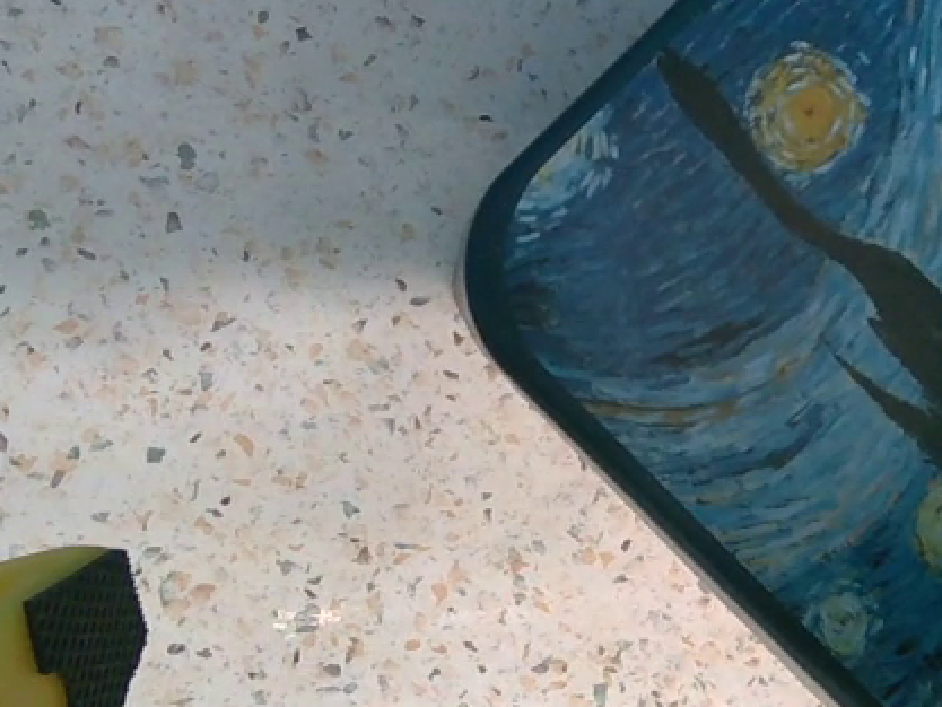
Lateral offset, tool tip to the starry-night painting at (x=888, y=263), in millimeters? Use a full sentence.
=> Measured sideways from the fingers, the position of the starry-night painting at (x=888, y=263) is 36 mm to the right.
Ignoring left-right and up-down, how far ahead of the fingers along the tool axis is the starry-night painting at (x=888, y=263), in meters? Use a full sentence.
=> Looking down the gripper's axis, the fingertips are behind the starry-night painting at (x=888, y=263) by 0.017 m.
